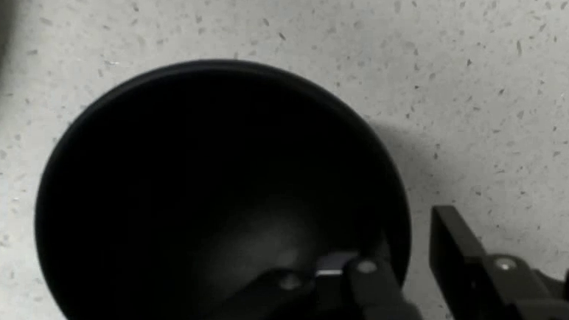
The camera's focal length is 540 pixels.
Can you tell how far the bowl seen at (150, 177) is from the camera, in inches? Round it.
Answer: Around 8 in.
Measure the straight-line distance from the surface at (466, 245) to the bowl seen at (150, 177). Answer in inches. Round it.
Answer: Around 4 in.
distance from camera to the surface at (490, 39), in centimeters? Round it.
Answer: Around 22 cm.
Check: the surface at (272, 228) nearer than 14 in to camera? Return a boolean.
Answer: True
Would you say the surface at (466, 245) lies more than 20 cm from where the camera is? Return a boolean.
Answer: False
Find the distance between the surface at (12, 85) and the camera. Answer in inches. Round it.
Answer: Around 9 in.
